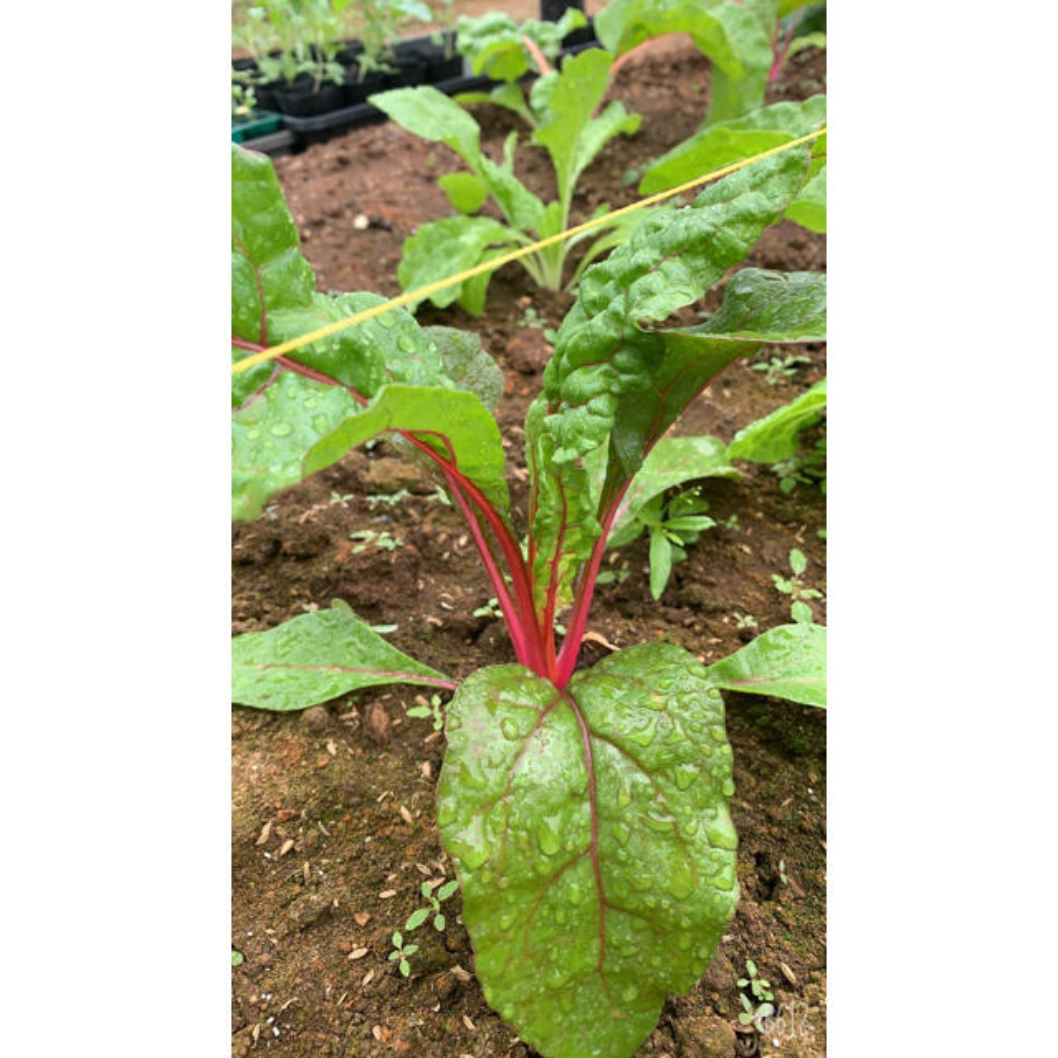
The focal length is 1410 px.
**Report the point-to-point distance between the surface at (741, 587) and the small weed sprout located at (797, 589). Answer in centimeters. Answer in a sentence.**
My estimate is 3.0 cm.

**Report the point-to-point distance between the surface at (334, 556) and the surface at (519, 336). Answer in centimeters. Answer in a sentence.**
My estimate is 27.7 cm.

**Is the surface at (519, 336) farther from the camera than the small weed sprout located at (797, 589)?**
Yes.

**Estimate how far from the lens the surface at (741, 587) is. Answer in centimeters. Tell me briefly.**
About 77.1 cm from the camera.

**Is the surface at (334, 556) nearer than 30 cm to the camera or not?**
No.

